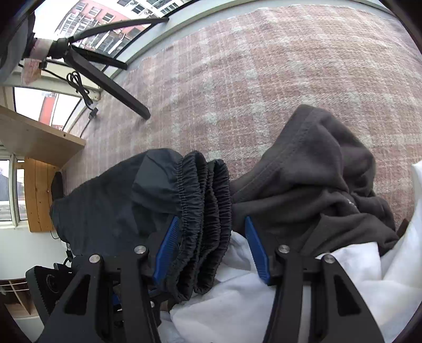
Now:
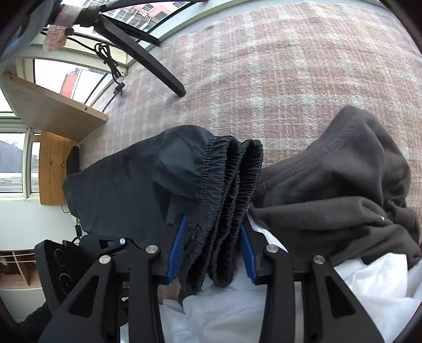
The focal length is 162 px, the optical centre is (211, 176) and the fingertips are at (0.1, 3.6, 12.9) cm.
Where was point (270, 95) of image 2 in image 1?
[223, 109]
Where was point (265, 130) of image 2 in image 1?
[220, 143]
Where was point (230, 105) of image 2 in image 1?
[188, 123]
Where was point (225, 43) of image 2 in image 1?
[182, 63]
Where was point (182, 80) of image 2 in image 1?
[147, 103]
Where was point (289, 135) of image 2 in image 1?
[242, 145]
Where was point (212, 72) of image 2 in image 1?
[171, 93]
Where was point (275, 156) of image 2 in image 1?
[231, 166]
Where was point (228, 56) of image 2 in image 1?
[185, 75]
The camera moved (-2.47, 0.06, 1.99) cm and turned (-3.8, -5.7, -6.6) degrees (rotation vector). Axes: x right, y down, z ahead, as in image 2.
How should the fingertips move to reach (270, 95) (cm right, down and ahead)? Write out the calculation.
Same point in image 1: (223, 109)
Lens distortion: too large to triangulate
Depth by eye ≈ 15.8 cm
Right of the camera ≈ 6.7 cm
Down from the camera ≈ -9.2 cm
Offset = (right, down, depth) − fingertips = (6.7, -9.2, 15.8) − (0.1, 3.6, 12.9) = (6.6, -12.8, 2.9) cm
Between the fingers? no
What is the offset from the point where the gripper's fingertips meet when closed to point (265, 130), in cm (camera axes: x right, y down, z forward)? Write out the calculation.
Same point in image 1: (220, 143)
Lens distortion: too large to triangulate
Depth by eye ≈ 16.5 cm
Right of the camera ≈ 5.9 cm
Down from the camera ≈ -5.0 cm
Offset = (right, down, depth) − fingertips = (5.9, -5.0, 16.5) − (0.1, 3.6, 12.9) = (5.8, -8.6, 3.6) cm
Between the fingers? no
